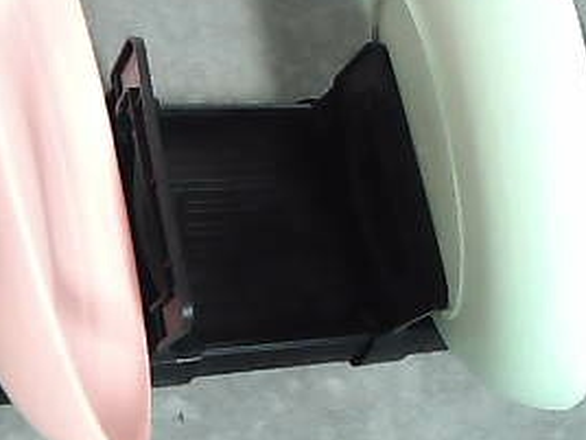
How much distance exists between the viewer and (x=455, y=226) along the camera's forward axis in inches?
13.24

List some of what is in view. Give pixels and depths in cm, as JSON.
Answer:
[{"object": "green plate", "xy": [497, 123], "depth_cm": 29.6}, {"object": "pink plate", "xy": [16, 169], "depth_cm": 20.4}, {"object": "rack", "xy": [259, 230], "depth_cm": 42.7}]

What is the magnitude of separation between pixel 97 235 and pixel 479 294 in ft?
0.420

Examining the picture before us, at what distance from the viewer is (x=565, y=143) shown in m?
0.287

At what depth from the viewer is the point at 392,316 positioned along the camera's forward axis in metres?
0.394

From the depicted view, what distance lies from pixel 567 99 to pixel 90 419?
0.507 feet

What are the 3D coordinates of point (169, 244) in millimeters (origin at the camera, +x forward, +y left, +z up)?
(324, 40, -8)

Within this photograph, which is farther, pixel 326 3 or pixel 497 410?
pixel 326 3

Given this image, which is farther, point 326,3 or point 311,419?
point 326,3

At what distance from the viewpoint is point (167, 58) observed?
0.445 meters

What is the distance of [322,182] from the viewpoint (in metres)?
0.448

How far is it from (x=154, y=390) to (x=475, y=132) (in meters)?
0.163

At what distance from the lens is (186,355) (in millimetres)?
369

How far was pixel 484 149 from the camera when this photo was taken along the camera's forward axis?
30.2 centimetres

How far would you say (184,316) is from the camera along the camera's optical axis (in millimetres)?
320

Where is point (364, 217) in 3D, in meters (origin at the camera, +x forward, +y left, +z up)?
(0.417, -0.029, 0.001)

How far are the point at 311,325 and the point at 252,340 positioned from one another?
34 mm
